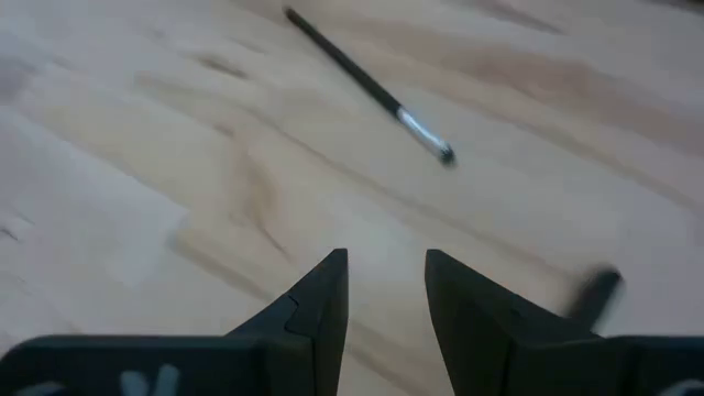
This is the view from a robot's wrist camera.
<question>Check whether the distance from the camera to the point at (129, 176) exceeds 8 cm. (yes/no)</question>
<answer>Yes</answer>
